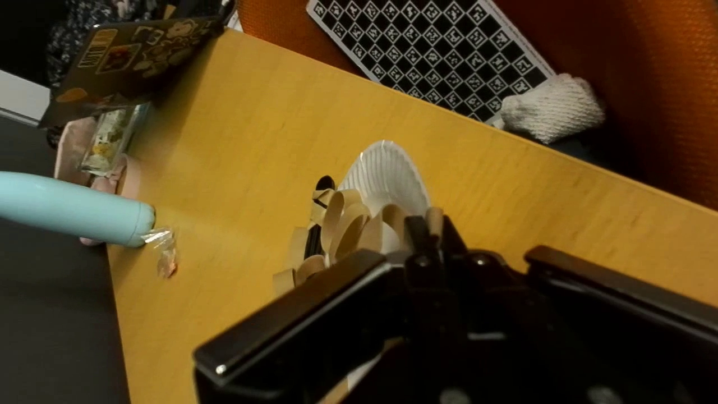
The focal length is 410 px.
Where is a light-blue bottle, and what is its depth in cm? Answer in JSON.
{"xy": [56, 205], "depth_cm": 53.0}
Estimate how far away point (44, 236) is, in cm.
73.6
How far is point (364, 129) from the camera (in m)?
0.338
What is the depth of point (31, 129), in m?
1.104
